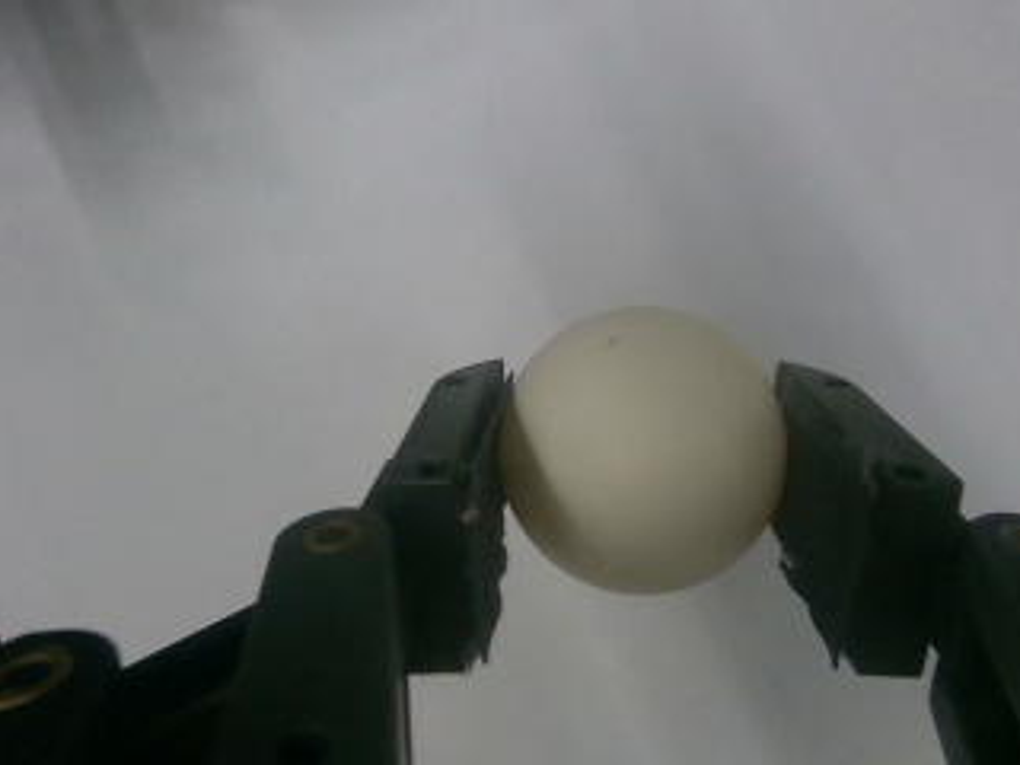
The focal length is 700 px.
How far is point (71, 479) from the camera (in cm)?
22.5
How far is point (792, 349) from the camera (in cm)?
22.8
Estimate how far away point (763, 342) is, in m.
0.229
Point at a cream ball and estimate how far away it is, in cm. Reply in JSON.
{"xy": [639, 447], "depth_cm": 7.3}
